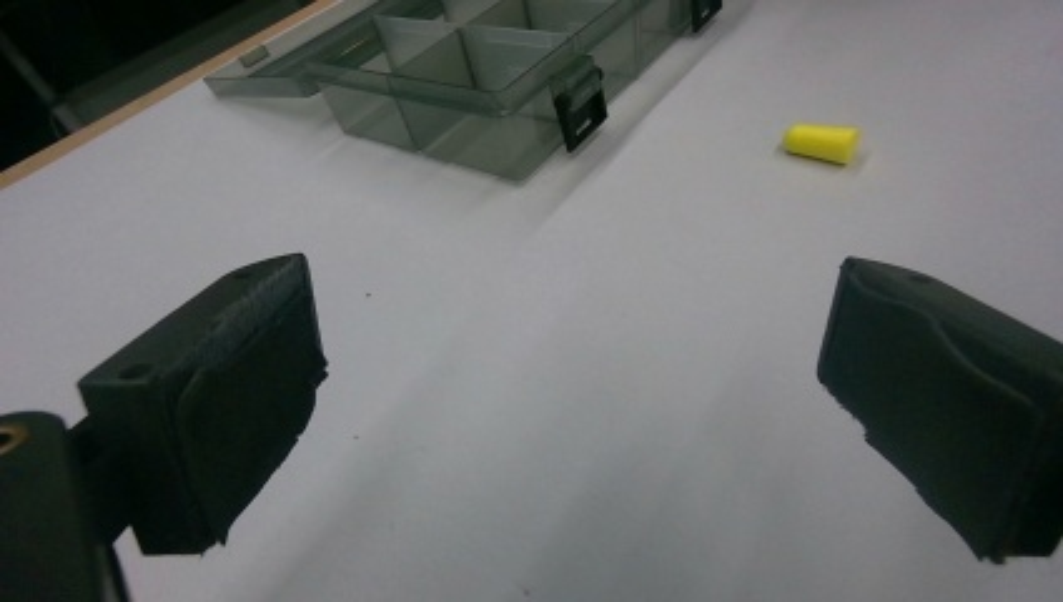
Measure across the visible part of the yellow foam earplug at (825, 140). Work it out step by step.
Physical size ≈ 2.4 cm
Endpoints: (788, 132), (856, 147)
Size in pixels = √((856 − 788)² + (147 − 132)²) = 70 px
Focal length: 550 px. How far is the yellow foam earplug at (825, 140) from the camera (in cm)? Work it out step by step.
Distance from the camera = focal length × physical size / size in pixels = 550 × 2.4 / 70 = 18.9 cm
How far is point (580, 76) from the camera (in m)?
0.216
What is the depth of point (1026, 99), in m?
0.204
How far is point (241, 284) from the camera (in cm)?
7.7
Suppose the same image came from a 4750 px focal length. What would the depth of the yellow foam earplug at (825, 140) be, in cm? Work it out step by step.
Distance from the camera = focal length × physical size / size in pixels = 4750 × 2.4 / 70 = 162.9 cm
